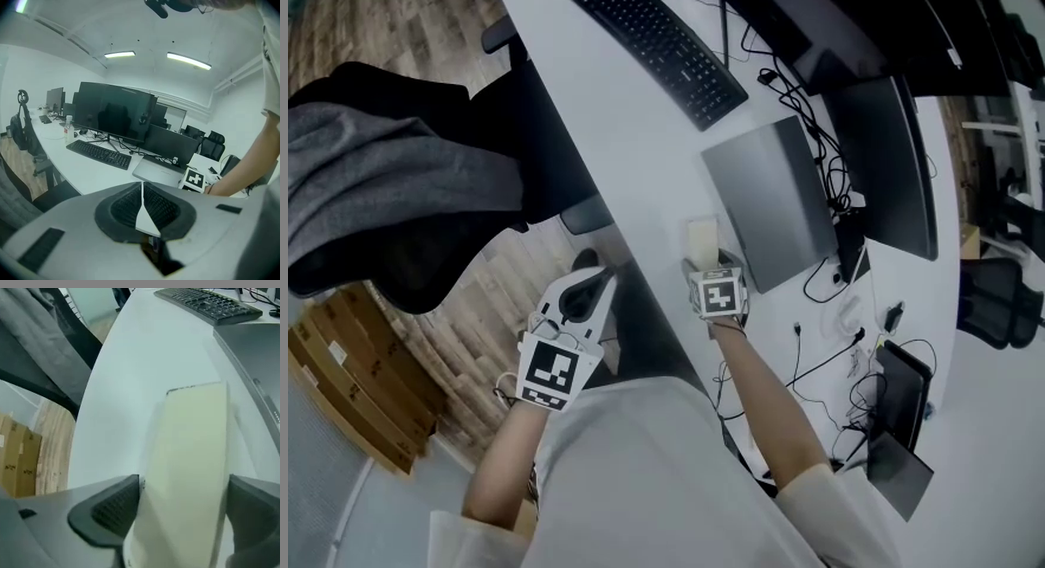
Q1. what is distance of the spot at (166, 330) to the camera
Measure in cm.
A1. 21.7

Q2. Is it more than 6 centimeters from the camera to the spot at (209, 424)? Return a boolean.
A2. True

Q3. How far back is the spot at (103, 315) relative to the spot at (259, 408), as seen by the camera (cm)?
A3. 264.1

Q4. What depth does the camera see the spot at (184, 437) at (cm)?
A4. 8.8

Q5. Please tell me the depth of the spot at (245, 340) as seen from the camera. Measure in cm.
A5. 11.2

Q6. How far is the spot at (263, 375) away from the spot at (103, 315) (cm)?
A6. 404.1

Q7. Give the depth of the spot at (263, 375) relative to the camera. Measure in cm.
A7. 8.6

